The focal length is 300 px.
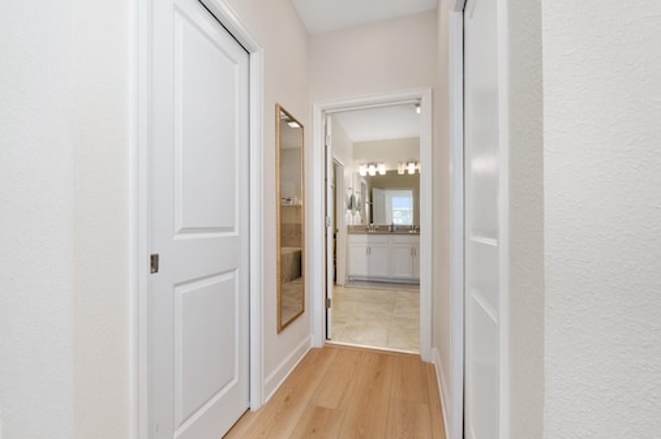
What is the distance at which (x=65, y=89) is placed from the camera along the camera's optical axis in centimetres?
75

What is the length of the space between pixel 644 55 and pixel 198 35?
56.3 inches

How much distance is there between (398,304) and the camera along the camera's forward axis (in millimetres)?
3788

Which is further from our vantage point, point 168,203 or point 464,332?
point 464,332

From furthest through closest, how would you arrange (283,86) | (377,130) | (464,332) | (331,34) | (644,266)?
1. (377,130)
2. (331,34)
3. (283,86)
4. (464,332)
5. (644,266)

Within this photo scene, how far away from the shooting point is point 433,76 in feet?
7.55

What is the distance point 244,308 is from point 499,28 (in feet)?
5.06

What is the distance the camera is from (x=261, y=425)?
1.47 m

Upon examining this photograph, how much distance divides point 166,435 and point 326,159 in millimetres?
2095

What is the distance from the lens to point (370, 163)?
19.2 feet

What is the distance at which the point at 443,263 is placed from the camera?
175 centimetres

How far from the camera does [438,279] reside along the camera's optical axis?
2050 mm

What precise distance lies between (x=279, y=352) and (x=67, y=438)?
1.25m

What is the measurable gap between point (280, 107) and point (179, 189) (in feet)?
3.47

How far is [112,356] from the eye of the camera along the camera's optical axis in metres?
0.85

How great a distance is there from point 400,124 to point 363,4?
2699 mm

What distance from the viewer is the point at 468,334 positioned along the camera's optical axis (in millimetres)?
1181

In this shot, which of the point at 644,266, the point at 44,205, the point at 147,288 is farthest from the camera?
the point at 147,288

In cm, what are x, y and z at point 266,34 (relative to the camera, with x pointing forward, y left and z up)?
(181, 39, 111)

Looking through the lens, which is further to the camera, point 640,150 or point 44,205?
point 44,205

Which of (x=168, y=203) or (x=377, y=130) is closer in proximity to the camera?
(x=168, y=203)

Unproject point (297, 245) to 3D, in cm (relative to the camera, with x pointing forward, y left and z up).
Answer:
(224, 25, -20)

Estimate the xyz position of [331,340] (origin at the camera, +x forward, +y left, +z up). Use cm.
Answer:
(259, -1, -108)
